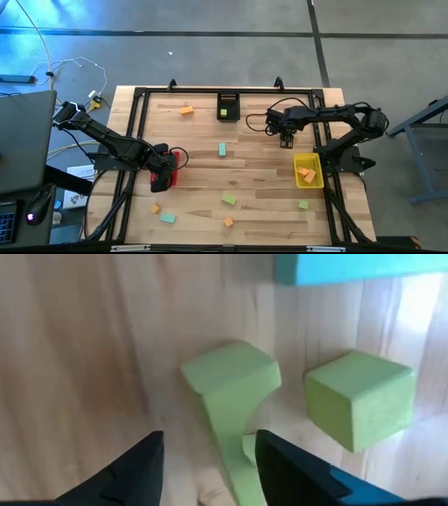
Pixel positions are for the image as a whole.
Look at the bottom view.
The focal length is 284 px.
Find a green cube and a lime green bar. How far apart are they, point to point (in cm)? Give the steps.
Green cube: pixel (356, 397), depth ≈ 11.2 cm
Lime green bar: pixel (229, 402), depth ≈ 9.4 cm
Gap in the image plane ≈ 5.4 cm
Depth gap = 11.2 - 9.4 = 1.8 cm
Distance = √(gap in the image plane² + depth gap²) = √(5.4² + 1.8²) = 5.7 cm
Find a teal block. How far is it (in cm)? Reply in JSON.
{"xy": [363, 256], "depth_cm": 10.2}
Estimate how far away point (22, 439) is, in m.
0.113
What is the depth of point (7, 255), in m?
0.088
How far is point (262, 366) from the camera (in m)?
0.095
